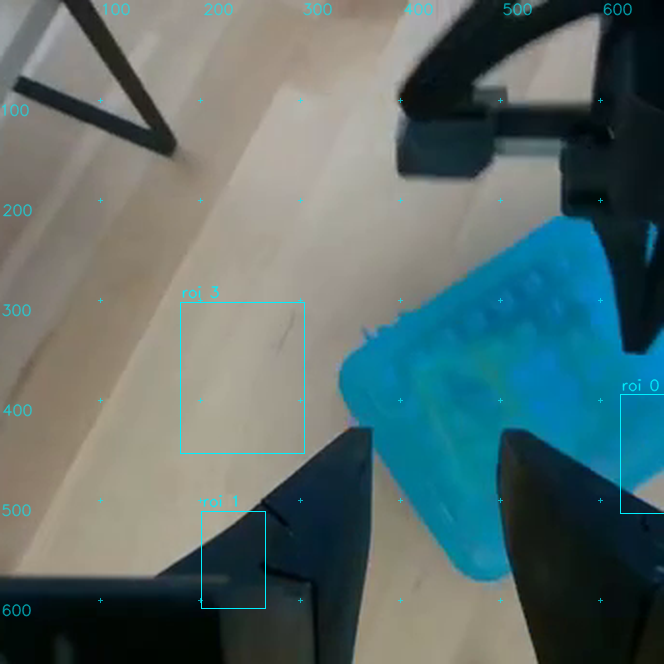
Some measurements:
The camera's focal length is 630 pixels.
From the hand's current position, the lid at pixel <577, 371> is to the right.
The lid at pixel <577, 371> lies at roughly 30.2 cm from the camera.
